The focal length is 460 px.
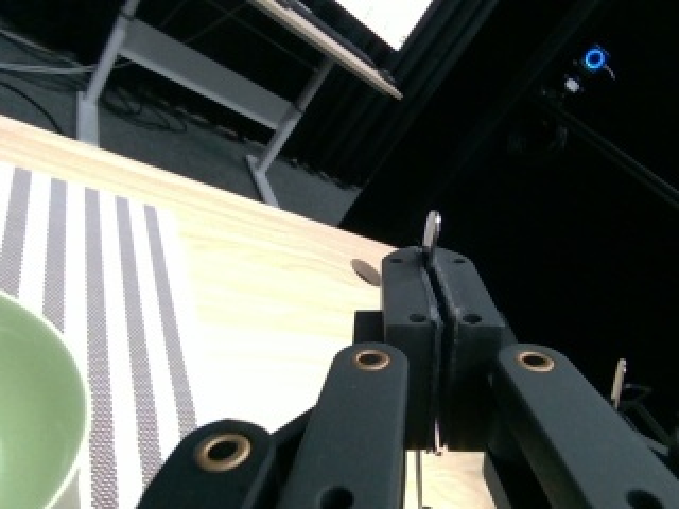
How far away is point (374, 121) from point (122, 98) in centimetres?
125.5

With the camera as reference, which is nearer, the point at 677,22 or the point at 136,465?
the point at 136,465

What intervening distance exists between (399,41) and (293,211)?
2.997 feet

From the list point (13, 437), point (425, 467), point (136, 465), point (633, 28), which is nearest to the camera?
point (13, 437)

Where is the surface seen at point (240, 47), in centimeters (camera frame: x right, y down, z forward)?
(-43.2, -91.6, 208.0)

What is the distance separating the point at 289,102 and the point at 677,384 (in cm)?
181.2

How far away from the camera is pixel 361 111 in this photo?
2.542 metres

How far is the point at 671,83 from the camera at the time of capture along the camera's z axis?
1.265m

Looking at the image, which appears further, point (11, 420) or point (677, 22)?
point (677, 22)

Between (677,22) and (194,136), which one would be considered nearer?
(677,22)

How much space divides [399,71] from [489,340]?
265.1 cm

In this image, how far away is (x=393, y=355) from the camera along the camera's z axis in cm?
7.2

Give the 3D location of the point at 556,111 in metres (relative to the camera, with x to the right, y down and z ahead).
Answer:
(0.734, -0.484, 1.489)

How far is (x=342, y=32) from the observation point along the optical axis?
205.3cm

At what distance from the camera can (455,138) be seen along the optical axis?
1.660 metres

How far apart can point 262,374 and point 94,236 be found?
0.158 metres

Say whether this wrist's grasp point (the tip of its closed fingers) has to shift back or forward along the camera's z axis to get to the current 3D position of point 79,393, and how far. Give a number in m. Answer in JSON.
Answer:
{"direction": "forward", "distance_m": 0.071}

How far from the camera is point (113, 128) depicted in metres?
1.847

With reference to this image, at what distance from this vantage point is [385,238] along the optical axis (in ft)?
6.116

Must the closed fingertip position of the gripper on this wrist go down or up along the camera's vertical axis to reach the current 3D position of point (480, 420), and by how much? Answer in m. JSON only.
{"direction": "down", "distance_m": 0.023}

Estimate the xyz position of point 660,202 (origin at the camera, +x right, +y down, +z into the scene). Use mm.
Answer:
(912, -148, 1222)

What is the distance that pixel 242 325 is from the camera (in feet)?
1.213

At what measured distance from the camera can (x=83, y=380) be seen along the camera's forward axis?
7.32 inches

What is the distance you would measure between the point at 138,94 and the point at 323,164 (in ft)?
3.256

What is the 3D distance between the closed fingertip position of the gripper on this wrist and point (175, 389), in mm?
227

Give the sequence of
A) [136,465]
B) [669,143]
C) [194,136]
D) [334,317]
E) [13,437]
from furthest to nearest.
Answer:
1. [194,136]
2. [669,143]
3. [334,317]
4. [136,465]
5. [13,437]

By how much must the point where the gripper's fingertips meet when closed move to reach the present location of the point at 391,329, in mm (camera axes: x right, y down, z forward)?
(-11, 6, -31)
